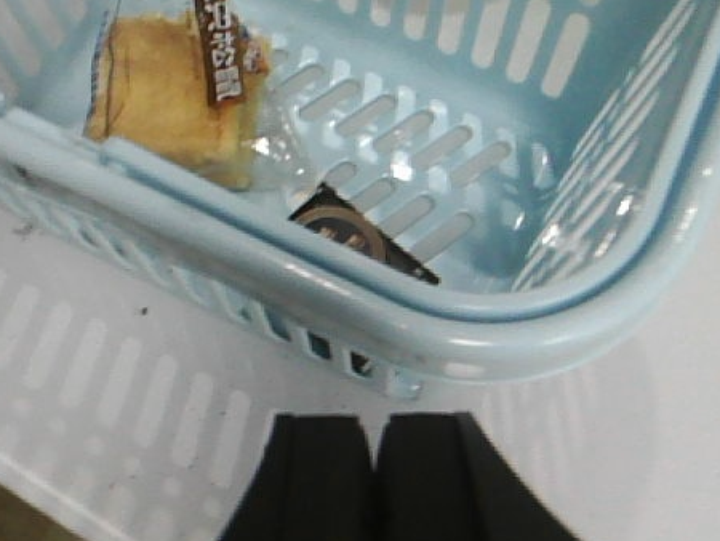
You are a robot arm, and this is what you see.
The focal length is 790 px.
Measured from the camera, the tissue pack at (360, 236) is 36 centimetres away.
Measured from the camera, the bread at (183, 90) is 36 centimetres away.
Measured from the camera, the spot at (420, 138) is 41 centimetres away.
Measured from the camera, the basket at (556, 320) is 18 centimetres away.
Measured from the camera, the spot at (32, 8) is 38 centimetres away.
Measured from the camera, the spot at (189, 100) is 36 centimetres away.
